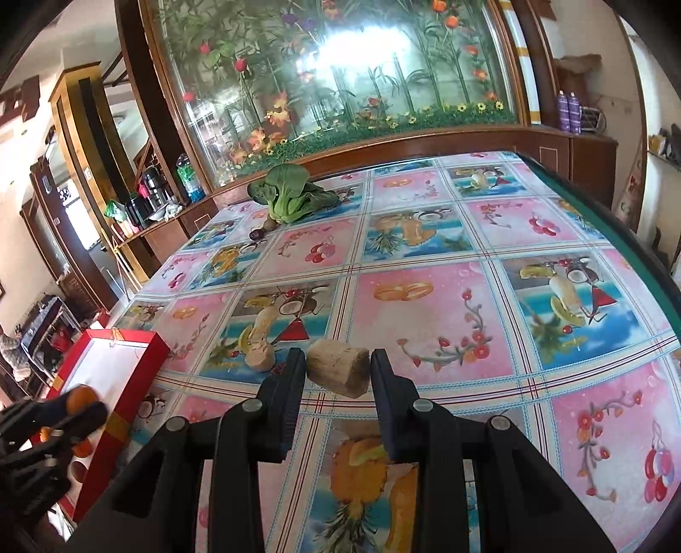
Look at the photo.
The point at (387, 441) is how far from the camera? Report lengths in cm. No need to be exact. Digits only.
7

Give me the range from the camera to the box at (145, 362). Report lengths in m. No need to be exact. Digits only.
0.22

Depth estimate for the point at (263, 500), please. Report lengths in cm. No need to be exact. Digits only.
11

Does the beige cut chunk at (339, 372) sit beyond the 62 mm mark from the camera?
Yes.

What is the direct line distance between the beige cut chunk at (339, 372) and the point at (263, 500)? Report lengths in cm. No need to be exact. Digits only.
10

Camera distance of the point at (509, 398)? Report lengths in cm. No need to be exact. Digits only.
12

